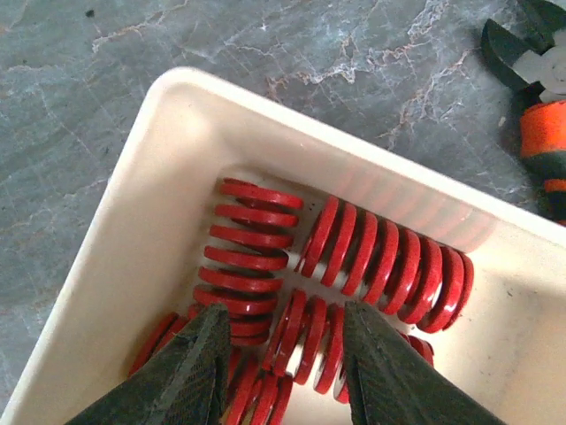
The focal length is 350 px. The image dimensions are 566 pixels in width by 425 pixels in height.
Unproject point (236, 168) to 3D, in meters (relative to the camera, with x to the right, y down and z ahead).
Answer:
(-0.021, -0.019, 0.139)

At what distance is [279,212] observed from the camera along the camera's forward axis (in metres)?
0.123

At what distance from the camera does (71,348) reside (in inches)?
3.67

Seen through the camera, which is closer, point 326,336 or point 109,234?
point 109,234

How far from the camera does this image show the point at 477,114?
5.41 inches

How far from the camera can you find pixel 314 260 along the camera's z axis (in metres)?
0.115

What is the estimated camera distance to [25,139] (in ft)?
0.494

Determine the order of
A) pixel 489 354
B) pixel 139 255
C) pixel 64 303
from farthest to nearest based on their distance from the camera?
pixel 489 354
pixel 139 255
pixel 64 303

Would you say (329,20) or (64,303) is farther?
(329,20)

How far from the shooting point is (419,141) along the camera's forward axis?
5.46 inches

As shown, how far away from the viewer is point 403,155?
139mm

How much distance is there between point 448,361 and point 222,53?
0.155 meters

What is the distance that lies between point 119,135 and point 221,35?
6.1 centimetres

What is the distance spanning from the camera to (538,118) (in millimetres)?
122

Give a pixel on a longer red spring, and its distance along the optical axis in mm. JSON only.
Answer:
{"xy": [385, 260], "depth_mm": 110}

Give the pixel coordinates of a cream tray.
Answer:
(133,204)

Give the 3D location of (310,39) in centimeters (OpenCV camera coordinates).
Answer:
(0.9, -7.4, 14.3)

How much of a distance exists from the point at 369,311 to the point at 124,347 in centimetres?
8.7
